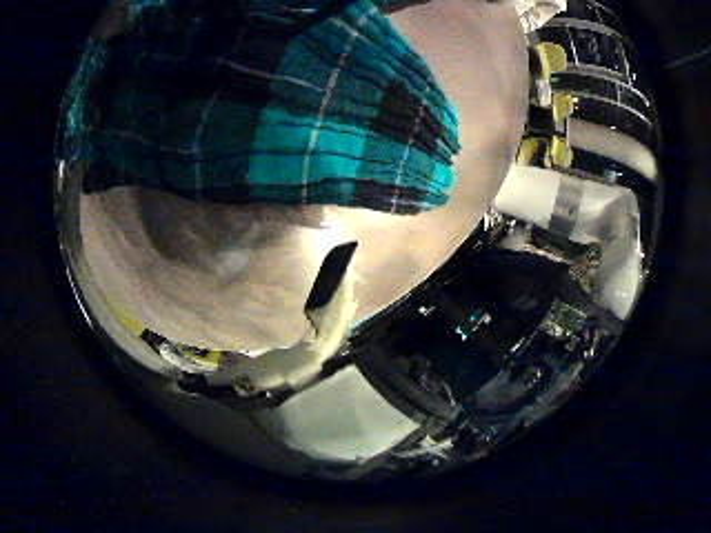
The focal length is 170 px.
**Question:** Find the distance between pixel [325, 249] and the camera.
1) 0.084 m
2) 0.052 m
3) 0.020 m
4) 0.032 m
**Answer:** 1) 0.084 m

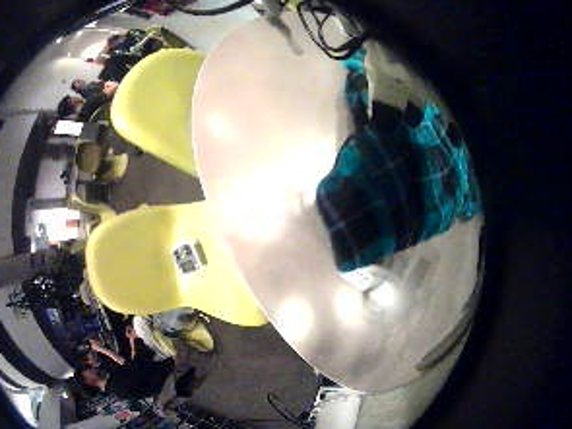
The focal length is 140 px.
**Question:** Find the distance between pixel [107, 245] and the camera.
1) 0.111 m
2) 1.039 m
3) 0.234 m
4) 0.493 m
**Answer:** 3) 0.234 m

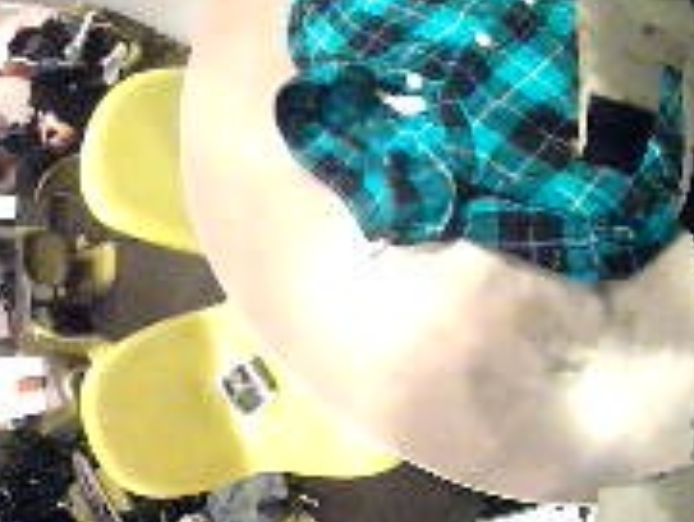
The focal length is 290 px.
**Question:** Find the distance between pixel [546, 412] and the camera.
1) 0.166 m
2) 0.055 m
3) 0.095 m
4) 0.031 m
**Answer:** 1) 0.166 m

